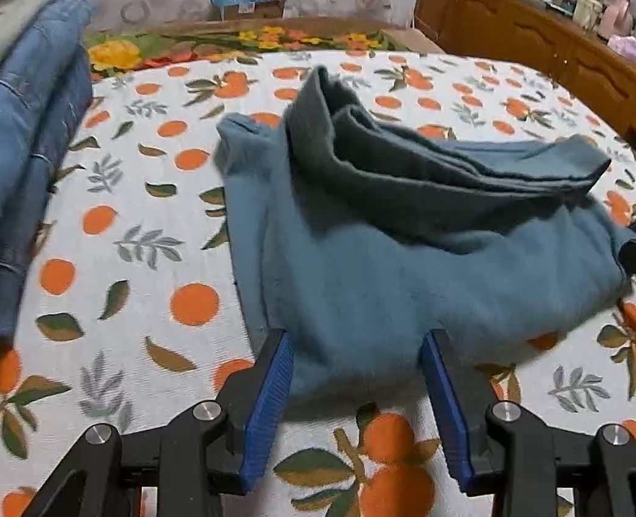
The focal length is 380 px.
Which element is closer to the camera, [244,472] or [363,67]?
[244,472]

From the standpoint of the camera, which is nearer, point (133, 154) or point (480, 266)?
point (480, 266)

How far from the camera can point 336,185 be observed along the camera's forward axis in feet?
0.49

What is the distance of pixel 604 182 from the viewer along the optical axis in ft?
0.79

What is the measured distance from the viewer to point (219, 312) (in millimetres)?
148

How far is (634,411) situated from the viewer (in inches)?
4.85

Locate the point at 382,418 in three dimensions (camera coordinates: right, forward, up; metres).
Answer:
(0.022, 0.126, -0.058)

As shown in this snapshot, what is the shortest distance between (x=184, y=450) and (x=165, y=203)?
0.474 ft

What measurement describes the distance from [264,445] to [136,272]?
10.8 cm

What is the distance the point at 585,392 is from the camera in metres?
0.13

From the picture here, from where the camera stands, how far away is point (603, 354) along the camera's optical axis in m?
0.14

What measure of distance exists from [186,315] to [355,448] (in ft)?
0.27

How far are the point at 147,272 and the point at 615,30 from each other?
1744 millimetres

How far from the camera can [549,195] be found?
0.16 metres

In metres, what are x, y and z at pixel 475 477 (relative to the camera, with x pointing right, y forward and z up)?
(0.030, 0.061, -0.044)

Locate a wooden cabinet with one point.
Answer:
(581, 57)

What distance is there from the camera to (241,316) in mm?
148

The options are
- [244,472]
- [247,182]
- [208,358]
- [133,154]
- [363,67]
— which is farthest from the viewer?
[363,67]
